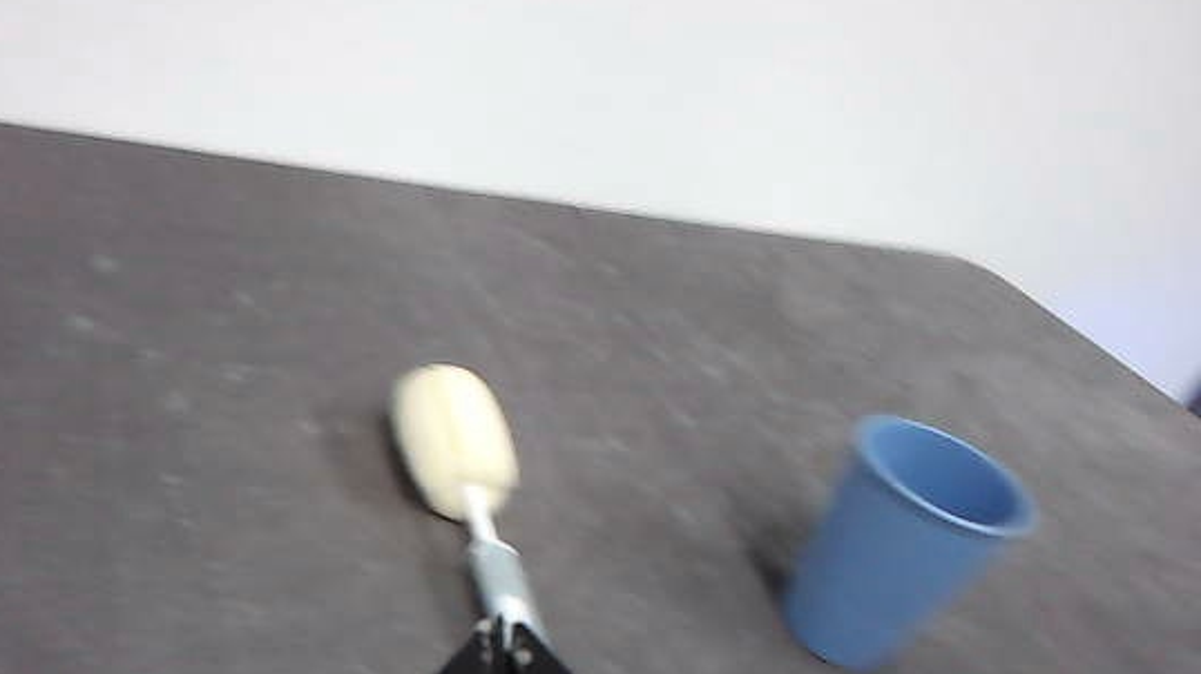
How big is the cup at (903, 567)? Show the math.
True size ≈ 12.1 cm
Edges: (860, 667), (959, 440)
Size in the image = √((959 - 860)² + (667 - 440)²) = 248 px
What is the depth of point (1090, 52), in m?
1.01
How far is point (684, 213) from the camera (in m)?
0.97
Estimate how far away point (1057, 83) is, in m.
1.02
